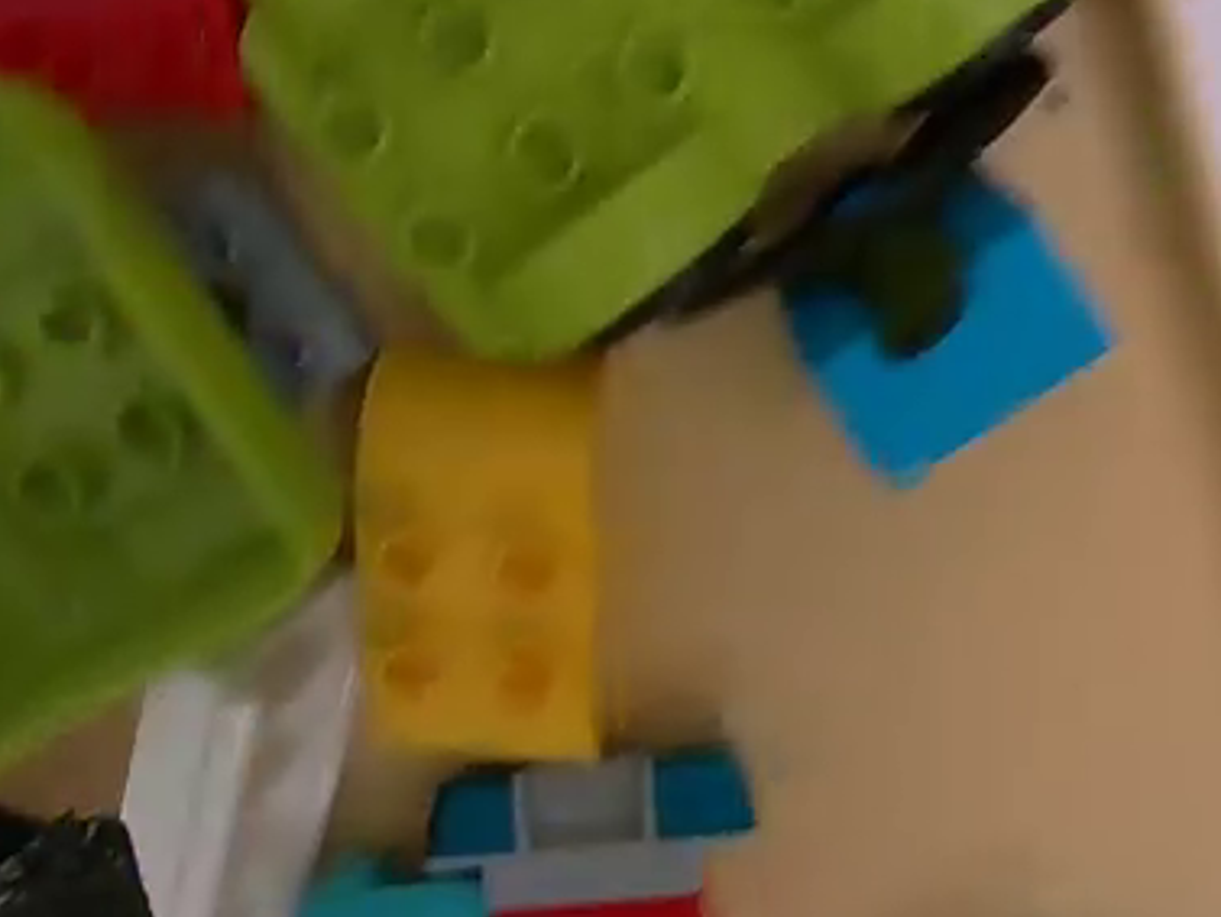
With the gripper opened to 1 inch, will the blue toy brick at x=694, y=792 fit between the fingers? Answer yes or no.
yes

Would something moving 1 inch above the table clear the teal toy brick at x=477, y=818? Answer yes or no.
yes

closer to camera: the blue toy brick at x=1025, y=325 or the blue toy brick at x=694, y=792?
the blue toy brick at x=1025, y=325

